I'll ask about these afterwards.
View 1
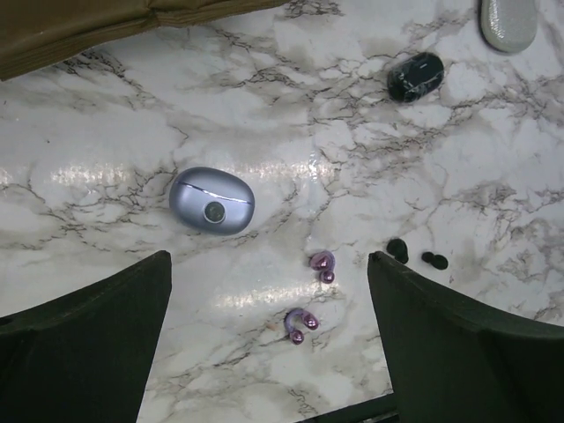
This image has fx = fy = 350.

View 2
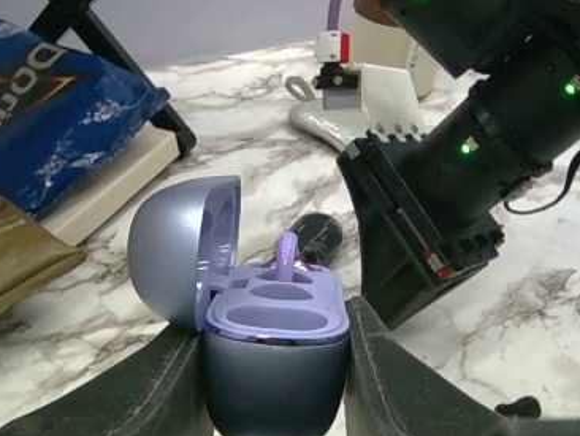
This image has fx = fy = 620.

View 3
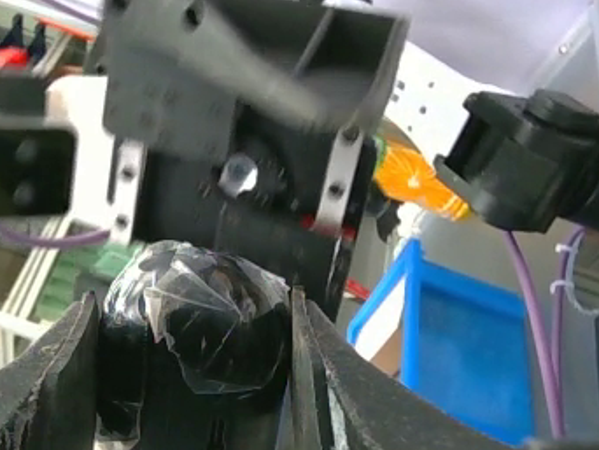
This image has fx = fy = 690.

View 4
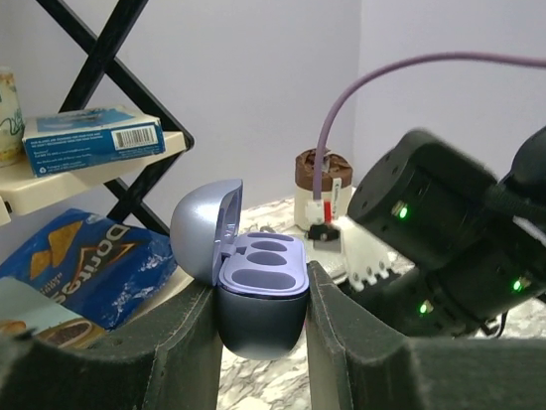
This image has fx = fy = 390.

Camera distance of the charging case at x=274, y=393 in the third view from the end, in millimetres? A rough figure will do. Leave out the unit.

106

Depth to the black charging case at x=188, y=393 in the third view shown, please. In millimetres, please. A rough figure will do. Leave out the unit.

129

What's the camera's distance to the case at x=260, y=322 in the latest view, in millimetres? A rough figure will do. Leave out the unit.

106

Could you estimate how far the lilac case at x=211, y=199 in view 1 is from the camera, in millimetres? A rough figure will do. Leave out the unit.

247

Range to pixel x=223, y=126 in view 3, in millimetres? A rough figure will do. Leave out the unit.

239

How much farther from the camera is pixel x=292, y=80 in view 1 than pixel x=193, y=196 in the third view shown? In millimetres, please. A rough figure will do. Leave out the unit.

40

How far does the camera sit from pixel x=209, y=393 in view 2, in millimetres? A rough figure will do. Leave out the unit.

113

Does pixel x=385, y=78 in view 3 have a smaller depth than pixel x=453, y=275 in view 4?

Yes.

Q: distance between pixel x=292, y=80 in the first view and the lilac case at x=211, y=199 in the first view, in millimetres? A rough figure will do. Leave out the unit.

135

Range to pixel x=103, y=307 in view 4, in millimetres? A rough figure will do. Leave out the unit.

448

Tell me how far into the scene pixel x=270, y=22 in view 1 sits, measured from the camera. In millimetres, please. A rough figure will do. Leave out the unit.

295

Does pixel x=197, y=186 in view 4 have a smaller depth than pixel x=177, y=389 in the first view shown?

No.

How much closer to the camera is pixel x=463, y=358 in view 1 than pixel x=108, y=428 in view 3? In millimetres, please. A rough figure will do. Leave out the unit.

59

